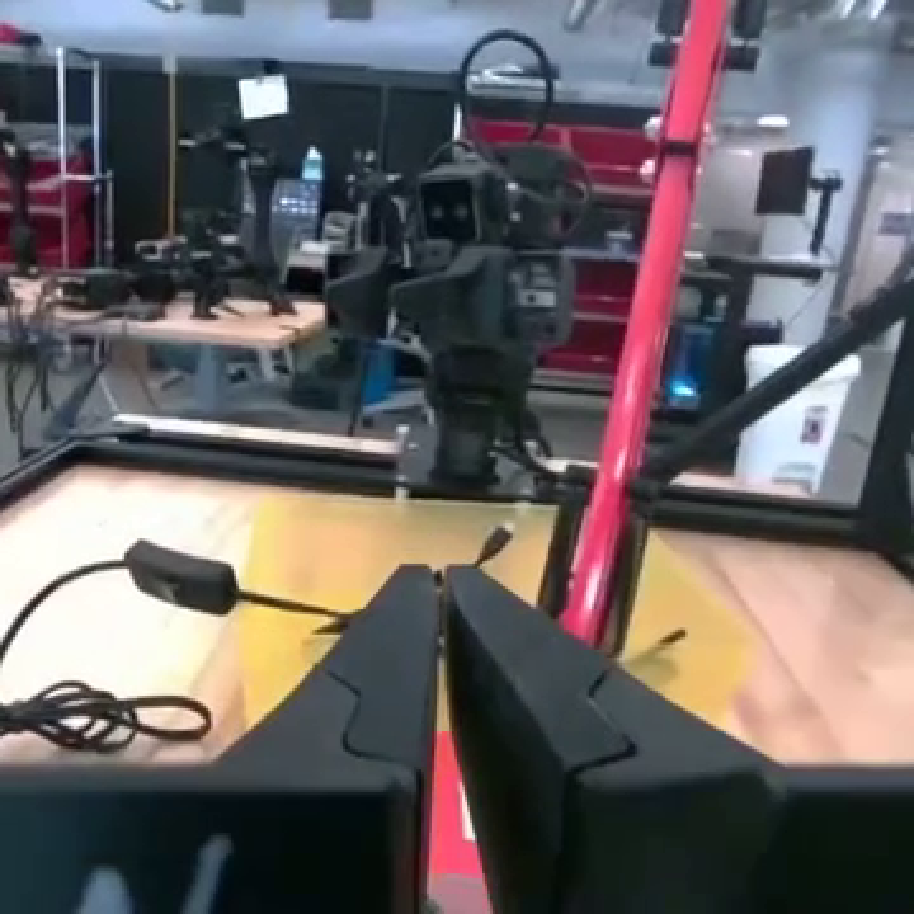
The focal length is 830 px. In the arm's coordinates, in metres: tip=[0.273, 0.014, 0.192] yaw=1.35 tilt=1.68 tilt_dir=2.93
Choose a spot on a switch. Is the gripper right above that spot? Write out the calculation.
Switch: at (184, 582)
Where the gripper would land: below the image
Gap right in the image ≈ -0.089 m
Gap up in the image ≈ 0.269 m
Image right, in the arm's axes = (cos(yaw), sin(yaw)) = (cos(1.35), sin(1.35)) = (0.219, 0.976)
Image up, in the arm's axes = (-sin(yaw), cos(yaw)) = (-0.976, 0.219)
Move = gap right × image right + gap up × image up = -0.089 × (0.219, 0.976) + 0.269 × (-0.976, 0.219) = (-0.282, -0.028) m
Goal = tip + move = (0.273, 0.014) + (-0.282, -0.028) = (-0.009, -0.014) m
Distance to move = √((-0.282)² + (-0.028)²) = 0.283 m
Lined up (within 0.02 m)? 0.283 ≥ 0.02, so no
